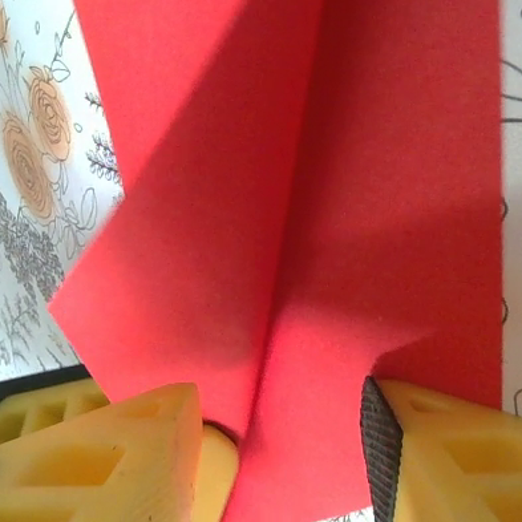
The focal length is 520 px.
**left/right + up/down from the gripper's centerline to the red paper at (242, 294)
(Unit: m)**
Left 0.009 meters / up 0.012 meters.

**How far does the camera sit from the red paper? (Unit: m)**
Approximately 0.103 meters.

